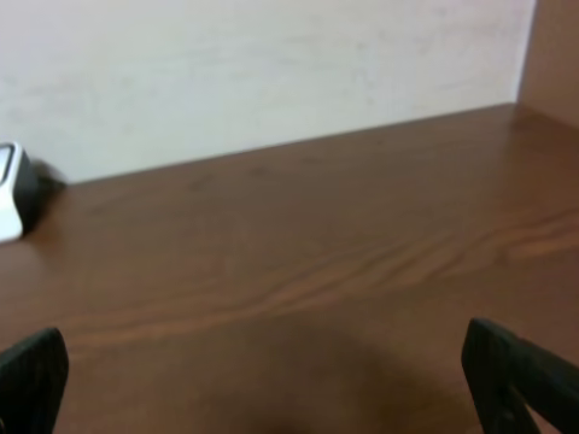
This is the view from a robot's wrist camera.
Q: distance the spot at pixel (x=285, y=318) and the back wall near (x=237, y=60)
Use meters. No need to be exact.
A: 0.36
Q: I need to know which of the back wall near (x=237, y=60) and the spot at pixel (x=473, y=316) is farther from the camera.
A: back wall near (x=237, y=60)
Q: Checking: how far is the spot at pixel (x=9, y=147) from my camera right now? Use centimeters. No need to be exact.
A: 46
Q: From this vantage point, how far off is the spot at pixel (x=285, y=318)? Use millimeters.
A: 317
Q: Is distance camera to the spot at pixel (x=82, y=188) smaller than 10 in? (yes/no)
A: No
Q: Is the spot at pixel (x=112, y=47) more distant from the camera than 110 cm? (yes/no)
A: No
